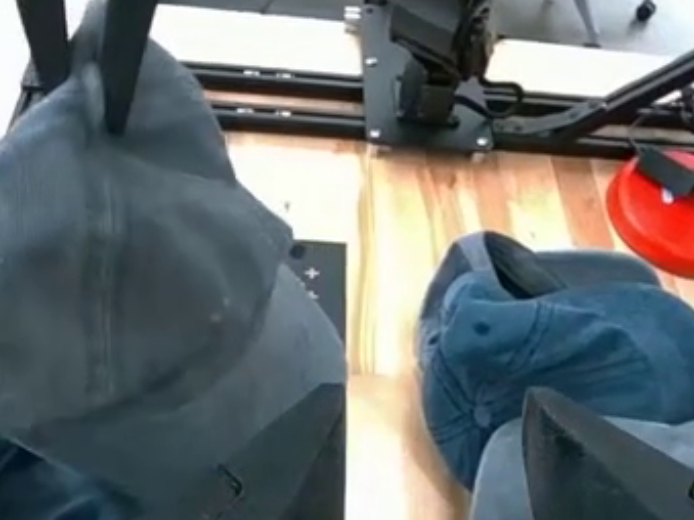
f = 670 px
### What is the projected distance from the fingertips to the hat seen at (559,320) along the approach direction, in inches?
~13.7 in.

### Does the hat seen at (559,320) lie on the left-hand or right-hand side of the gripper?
Right.

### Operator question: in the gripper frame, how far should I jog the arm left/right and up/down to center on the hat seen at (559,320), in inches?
4.6 in to the right / 4.4 in down.

